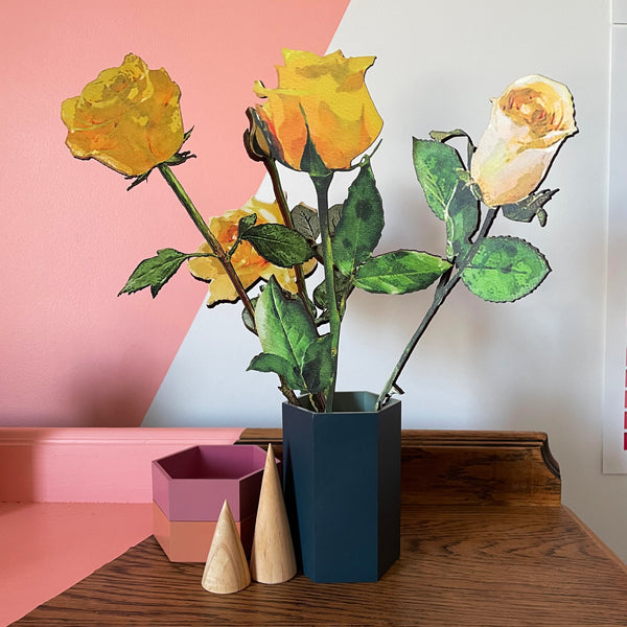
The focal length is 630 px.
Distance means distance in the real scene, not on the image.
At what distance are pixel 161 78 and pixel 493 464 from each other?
2.01 feet

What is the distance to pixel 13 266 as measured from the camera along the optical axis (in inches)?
39.6

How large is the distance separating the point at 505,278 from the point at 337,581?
0.33m

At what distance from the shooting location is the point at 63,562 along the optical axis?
2.31ft

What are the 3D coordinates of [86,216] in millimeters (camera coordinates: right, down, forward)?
(-361, -154, 997)

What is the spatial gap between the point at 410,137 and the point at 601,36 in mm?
321

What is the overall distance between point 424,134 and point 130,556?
72cm

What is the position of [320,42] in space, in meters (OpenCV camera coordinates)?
(0.01, -0.42, 0.97)

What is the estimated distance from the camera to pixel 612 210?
96cm

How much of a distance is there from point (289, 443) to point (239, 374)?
0.38 meters

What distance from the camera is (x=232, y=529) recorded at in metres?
0.60

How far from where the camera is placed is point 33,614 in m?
0.56

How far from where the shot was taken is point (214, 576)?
1.94 ft

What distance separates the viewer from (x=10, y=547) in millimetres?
747

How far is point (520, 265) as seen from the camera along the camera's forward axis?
0.58 meters

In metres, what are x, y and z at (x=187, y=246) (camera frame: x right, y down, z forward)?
(-0.20, -0.11, 0.99)

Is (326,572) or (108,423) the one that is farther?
(108,423)

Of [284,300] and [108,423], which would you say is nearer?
[284,300]

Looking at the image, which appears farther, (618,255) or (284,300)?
(618,255)

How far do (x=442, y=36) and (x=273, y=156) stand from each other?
0.54m

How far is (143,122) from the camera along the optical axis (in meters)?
0.58
